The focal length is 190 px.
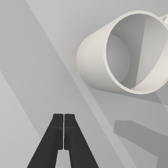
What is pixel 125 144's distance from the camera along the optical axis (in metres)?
0.286

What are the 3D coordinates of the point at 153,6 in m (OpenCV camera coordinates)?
(0.100, -0.113, 0.298)

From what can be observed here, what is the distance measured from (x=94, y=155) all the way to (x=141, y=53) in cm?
14.9

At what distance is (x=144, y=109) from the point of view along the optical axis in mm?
295

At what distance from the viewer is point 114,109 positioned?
0.917 feet

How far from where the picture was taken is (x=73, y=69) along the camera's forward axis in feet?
0.847

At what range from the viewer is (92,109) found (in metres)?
0.268

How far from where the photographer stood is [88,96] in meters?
0.266

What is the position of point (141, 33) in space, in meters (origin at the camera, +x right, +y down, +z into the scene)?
(0.066, -0.059, 0.237)

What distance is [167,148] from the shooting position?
31.0 cm

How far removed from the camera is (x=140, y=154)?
0.294m
